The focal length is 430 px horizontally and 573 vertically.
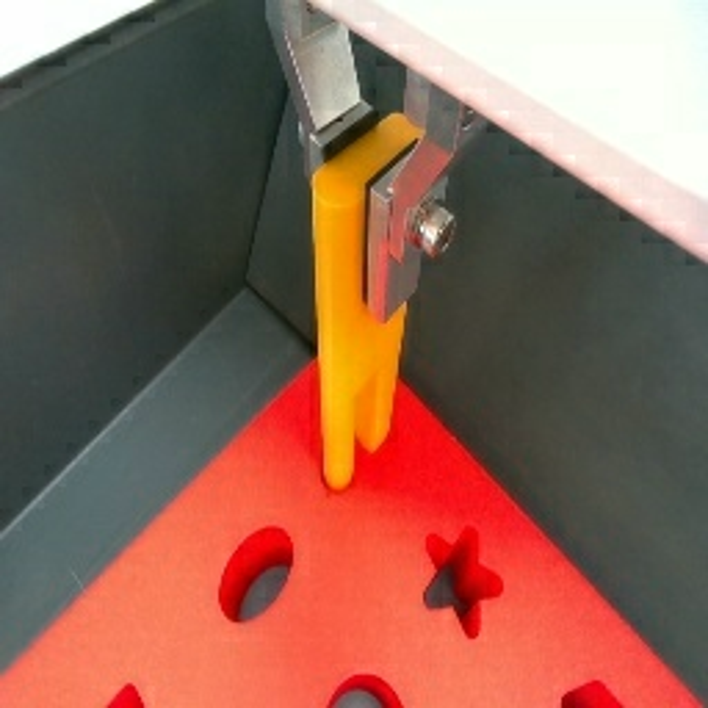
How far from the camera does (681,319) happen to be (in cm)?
21.1

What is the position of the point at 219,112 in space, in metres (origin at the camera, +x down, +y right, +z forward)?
(-0.117, -0.081, 0.277)

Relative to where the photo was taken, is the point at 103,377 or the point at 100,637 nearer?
the point at 100,637

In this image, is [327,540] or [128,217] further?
[128,217]

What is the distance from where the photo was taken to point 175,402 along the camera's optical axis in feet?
0.964

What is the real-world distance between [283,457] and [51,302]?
0.476ft

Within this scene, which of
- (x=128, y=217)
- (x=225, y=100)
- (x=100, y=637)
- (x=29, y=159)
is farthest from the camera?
(x=225, y=100)

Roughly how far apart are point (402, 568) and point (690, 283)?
0.572 feet

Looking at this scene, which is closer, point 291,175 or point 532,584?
point 532,584

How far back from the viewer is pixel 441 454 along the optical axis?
22.8 cm

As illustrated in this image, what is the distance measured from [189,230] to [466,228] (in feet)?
0.590

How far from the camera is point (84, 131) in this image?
0.730 ft

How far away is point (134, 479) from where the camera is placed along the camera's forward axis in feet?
0.881

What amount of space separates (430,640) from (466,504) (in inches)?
2.07

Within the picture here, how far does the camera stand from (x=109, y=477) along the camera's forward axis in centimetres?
26.9

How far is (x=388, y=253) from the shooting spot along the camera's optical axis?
0.125 m

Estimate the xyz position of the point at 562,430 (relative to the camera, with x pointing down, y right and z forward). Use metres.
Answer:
(0.032, 0.122, 0.241)

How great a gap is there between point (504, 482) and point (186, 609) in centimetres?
18.2

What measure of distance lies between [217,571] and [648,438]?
0.726ft

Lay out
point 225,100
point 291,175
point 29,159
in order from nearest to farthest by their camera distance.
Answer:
1. point 29,159
2. point 225,100
3. point 291,175

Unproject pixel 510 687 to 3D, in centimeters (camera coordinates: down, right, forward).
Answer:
(10.7, 7.0, 18.2)

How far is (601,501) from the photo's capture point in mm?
234

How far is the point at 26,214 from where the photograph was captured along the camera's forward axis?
0.215 m
